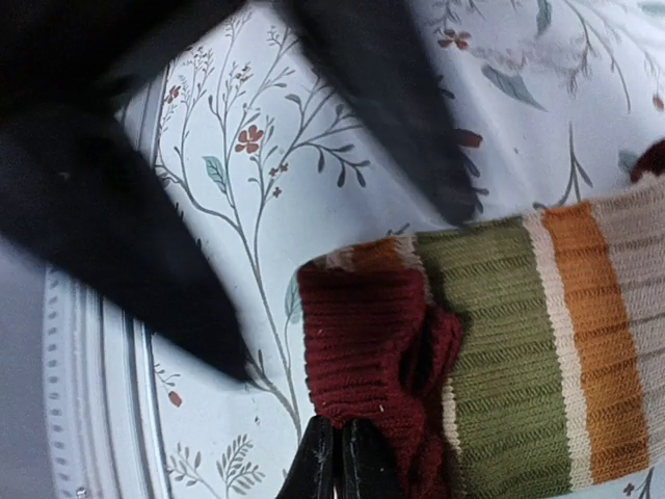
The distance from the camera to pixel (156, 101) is 20 centimeters.
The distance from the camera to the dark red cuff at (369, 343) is 9 centimeters.
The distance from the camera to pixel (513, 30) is 12 centimeters.
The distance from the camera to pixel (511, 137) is 11 centimeters.
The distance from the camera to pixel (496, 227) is 10 centimeters.
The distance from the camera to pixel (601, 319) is 8 centimeters.
